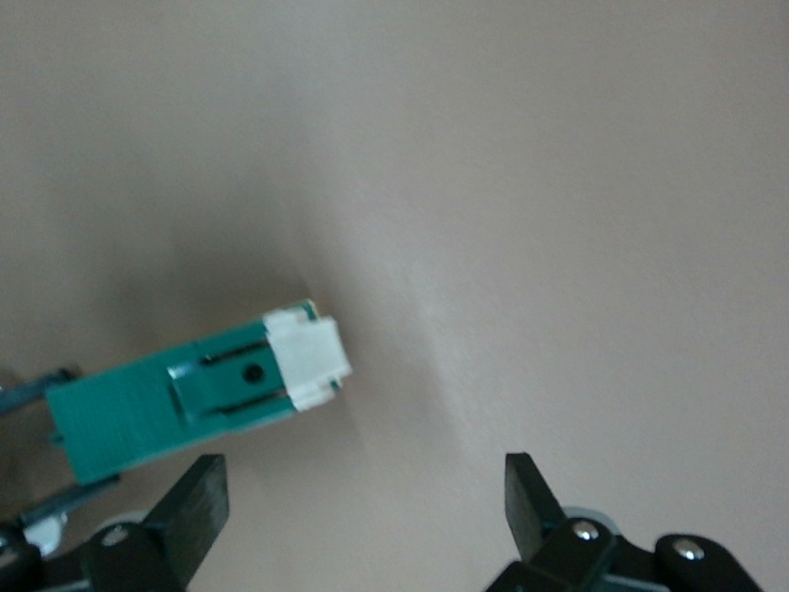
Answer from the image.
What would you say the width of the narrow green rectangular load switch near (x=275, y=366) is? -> It's about 43 mm across.
